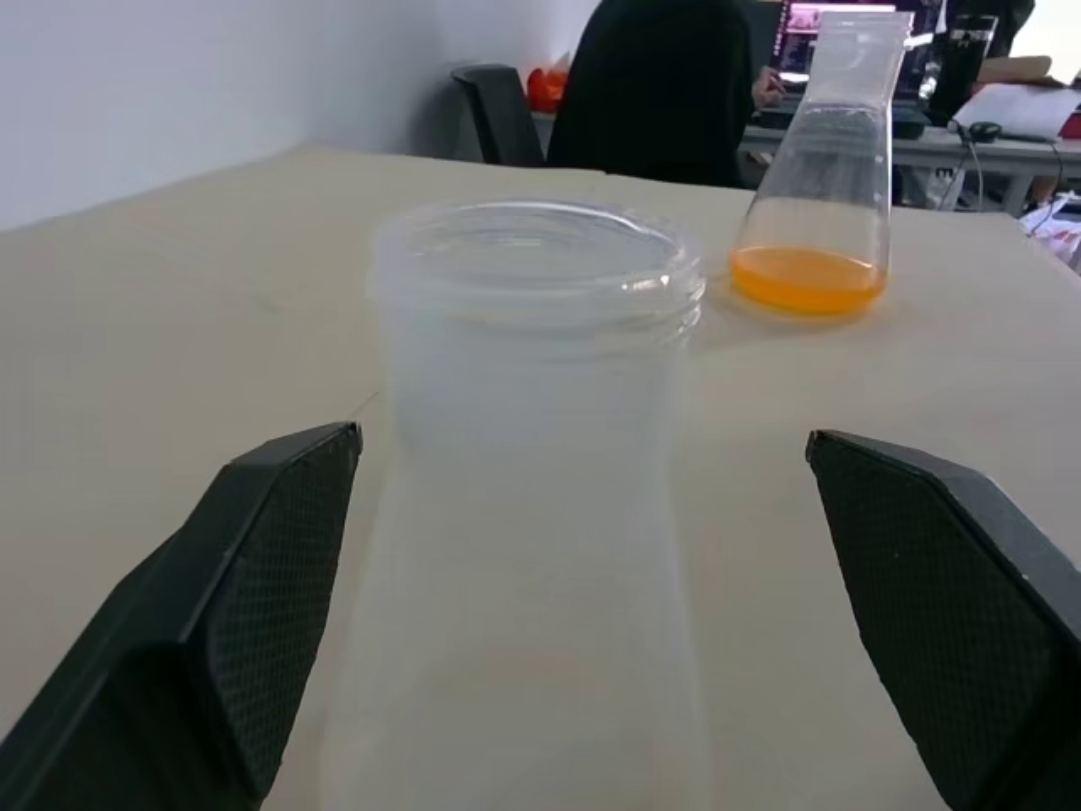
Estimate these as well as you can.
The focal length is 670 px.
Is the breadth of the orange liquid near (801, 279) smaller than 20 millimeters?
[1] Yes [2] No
2
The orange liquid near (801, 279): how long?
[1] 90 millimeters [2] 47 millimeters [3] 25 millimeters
1
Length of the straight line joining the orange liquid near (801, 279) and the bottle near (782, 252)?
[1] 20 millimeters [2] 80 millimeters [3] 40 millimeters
1
